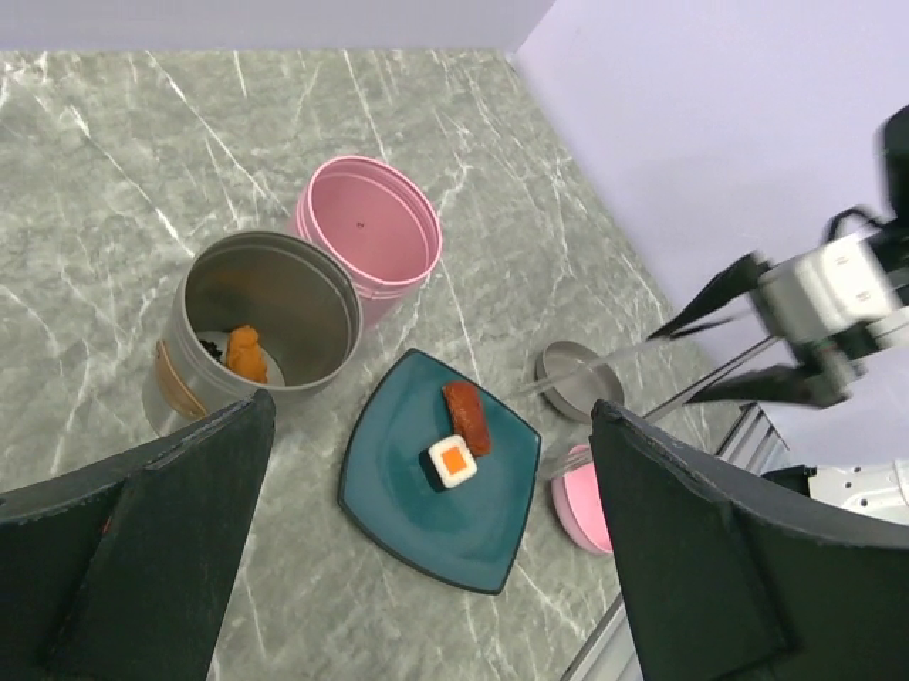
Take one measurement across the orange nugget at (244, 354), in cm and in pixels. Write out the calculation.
Actual size ≈ 2.5 cm
Opposite edges: (227, 354), (263, 354)
Size in the image = 263 − 227 = 36 px
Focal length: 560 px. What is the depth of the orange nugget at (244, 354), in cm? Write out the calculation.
Depth = focal length × actual size ÷ size in the image = 560 × 2.5 ÷ 36 = 38.9 cm
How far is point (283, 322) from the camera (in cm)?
41.2
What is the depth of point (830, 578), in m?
0.054
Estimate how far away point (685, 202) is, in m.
0.856
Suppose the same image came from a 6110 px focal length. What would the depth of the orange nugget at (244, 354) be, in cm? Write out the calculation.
Depth = focal length × actual size ÷ size in the image = 6110 × 2.5 ÷ 36 = 424.3 cm
